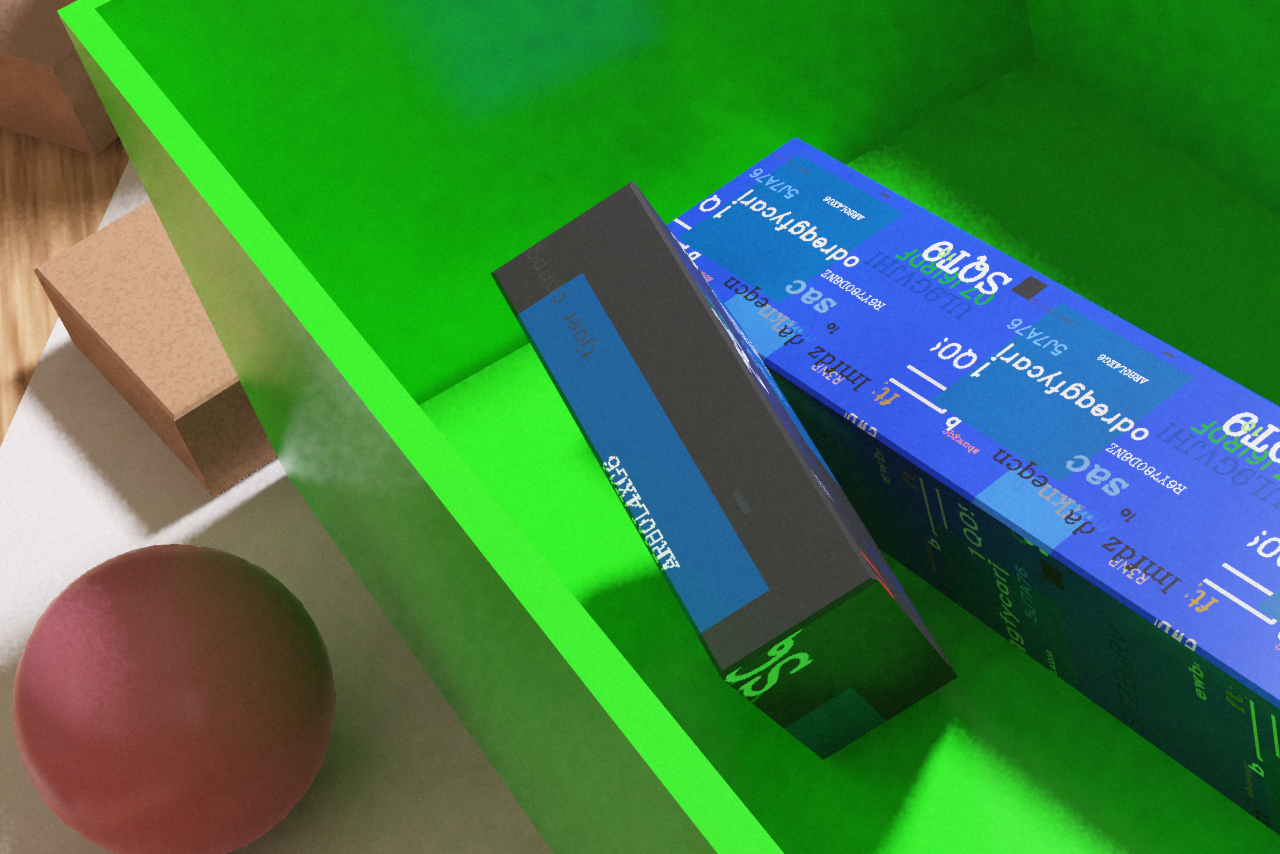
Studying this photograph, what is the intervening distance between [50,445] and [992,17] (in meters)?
0.23

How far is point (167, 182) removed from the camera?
41.8cm

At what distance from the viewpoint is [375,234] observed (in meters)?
0.49

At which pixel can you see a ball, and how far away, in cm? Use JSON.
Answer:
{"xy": [173, 702], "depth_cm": 40.4}

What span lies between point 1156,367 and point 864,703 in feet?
0.26

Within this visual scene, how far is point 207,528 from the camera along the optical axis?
50.9cm

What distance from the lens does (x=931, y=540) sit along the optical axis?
1.402 feet

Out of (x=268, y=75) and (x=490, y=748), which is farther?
(x=268, y=75)

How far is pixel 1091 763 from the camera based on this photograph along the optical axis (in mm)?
403

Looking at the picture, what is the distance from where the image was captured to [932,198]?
0.52m

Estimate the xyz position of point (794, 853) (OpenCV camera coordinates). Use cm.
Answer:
(2.6, 7.2, 40.5)

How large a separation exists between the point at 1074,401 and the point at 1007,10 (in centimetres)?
15.3

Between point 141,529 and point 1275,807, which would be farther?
point 141,529

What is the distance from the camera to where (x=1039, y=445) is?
40.9cm

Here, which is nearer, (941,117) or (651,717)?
(651,717)

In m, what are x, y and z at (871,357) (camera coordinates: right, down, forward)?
(0.042, -0.013, 0.435)

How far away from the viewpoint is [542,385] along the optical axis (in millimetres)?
510

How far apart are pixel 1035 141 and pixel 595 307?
0.18 meters
